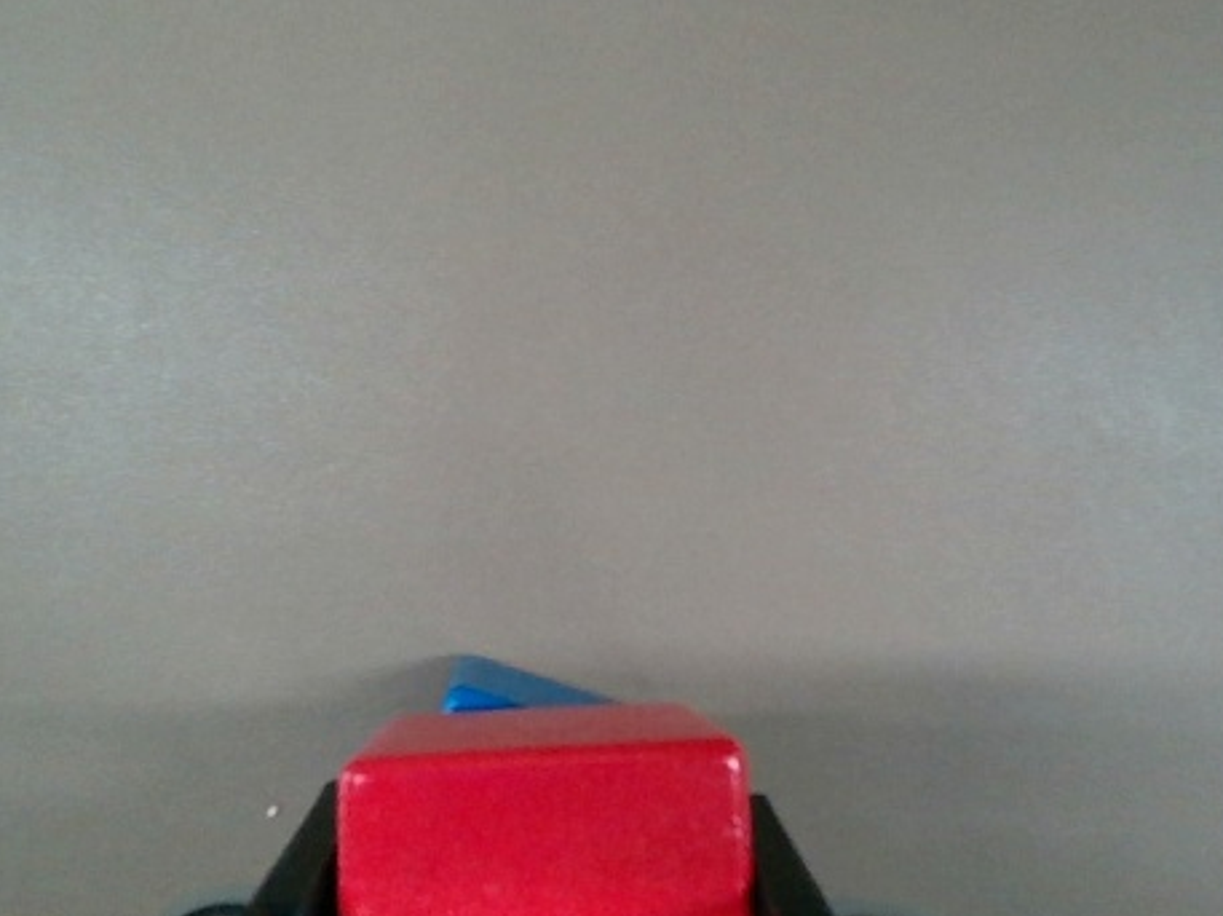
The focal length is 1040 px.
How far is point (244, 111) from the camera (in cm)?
23.1
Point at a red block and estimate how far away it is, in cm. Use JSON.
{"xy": [547, 863], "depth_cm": 12.5}
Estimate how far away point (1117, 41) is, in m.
0.25
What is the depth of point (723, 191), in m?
0.24
